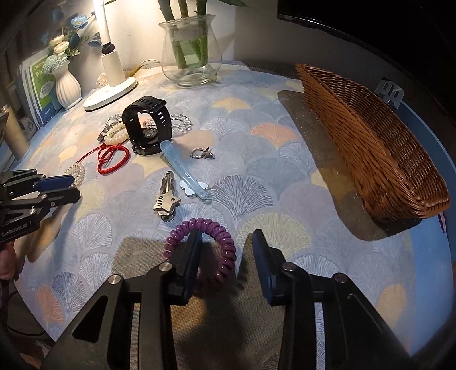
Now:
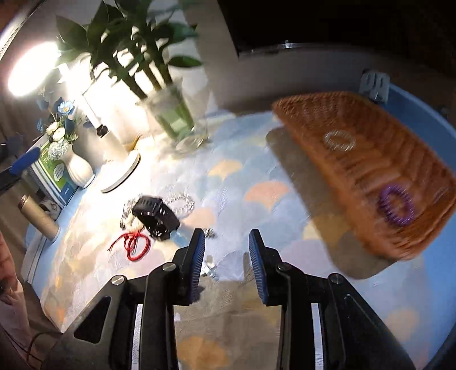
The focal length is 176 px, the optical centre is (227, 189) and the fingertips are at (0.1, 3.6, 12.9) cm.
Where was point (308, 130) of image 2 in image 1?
[321, 100]
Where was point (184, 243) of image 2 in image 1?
[176, 157]
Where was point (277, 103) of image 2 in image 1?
[301, 65]
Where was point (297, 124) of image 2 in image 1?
[315, 89]
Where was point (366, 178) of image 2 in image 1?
[372, 154]
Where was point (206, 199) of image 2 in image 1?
[207, 123]
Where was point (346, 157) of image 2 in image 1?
[355, 132]
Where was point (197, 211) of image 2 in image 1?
[194, 133]
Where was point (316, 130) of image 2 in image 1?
[328, 102]
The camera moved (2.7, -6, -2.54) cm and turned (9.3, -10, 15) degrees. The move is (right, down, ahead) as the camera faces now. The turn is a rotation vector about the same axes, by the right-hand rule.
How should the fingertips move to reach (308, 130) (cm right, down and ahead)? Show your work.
Same point in image 1: (321, 100)
Lens distortion: too large to triangulate
Depth ≈ 27.9 cm
Right of the camera ≈ 14.5 cm
Down from the camera ≈ -10.7 cm
From the fingertips = (right, down, depth) - fingertips = (14.5, -10.7, 27.9) - (0.1, 3.6, 12.9) = (14.4, -14.3, 15.0) cm
Would the fingertips close on that exact spot? no
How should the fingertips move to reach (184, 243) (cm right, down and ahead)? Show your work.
Same point in image 1: (176, 157)
Lens distortion: too large to triangulate
Depth ≈ 20.3 cm
Right of the camera ≈ -5.3 cm
Down from the camera ≈ 6.6 cm
From the fingertips = (right, down, depth) - fingertips = (-5.3, 6.6, 20.3) - (0.1, 3.6, 12.9) = (-5.4, 3.0, 7.4) cm
Would the fingertips close on that exact spot? no
